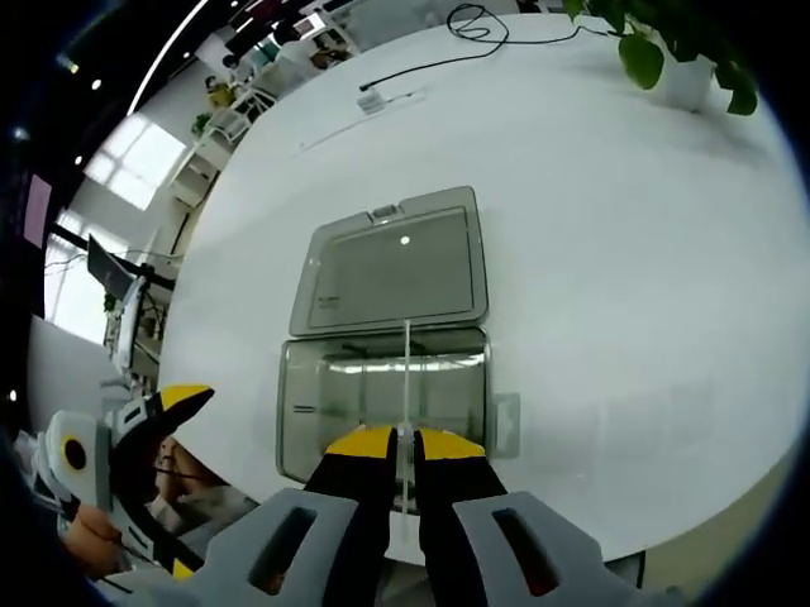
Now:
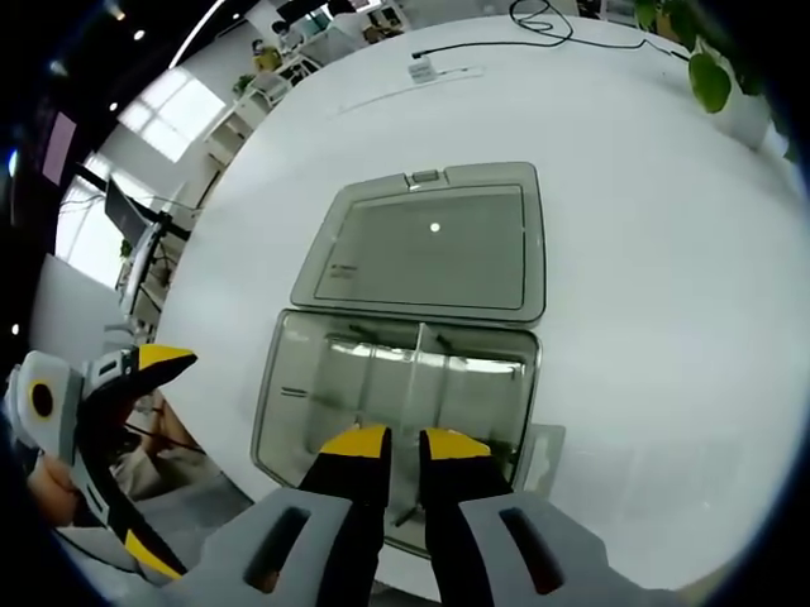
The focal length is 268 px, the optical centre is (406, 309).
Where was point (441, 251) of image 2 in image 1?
[406, 272]
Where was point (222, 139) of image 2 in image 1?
[186, 182]
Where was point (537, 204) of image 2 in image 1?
[476, 220]
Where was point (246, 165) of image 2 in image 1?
[219, 209]
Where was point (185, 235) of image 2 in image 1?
[169, 284]
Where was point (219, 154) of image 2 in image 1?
[186, 197]
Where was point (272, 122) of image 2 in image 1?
[237, 164]
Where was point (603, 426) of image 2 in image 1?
[564, 392]
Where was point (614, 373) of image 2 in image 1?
[565, 347]
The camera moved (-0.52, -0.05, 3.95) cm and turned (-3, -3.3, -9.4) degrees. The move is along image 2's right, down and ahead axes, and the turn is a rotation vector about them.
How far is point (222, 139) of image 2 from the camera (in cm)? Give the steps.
Match in image 1: (186, 182)
Lens distortion: too large to triangulate
Estimated depth ≈ 293.8 cm
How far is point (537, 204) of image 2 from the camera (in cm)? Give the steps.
Match in image 1: (476, 220)
Lens distortion: too large to triangulate
Estimated depth ≈ 13.8 cm
